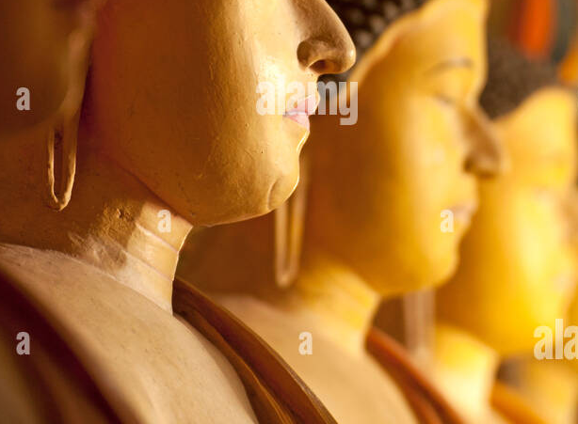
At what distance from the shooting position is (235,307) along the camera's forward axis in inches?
77.7

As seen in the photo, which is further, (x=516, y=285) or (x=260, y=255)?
(x=516, y=285)

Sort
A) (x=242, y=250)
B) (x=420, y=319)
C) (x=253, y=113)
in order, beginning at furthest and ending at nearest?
(x=420, y=319) > (x=242, y=250) > (x=253, y=113)

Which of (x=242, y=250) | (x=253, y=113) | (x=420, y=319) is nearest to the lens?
(x=253, y=113)

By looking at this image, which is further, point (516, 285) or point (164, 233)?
point (516, 285)

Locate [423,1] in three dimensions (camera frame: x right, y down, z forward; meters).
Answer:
(0.17, -0.27, 2.11)

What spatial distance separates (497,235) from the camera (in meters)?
2.50

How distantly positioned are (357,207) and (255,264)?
0.15 metres

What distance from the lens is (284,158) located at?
1.56 metres

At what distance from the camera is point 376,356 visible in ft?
7.30

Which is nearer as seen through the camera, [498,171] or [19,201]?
[19,201]

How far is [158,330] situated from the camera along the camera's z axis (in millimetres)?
1484

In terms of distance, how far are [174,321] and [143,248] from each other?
0.25ft

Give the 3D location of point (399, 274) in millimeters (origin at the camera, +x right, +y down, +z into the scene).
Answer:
(138, 79, 2091)

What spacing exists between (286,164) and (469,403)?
1.12 metres

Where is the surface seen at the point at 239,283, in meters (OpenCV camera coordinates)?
(-0.06, 0.09, 2.02)

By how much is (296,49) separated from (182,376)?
0.33m

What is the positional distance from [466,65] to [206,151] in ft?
2.34

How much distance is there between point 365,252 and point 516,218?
1.68ft

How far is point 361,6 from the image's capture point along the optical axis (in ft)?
6.75

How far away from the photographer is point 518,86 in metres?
2.65

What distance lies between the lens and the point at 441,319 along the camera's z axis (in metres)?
2.54

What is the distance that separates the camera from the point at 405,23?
6.89ft
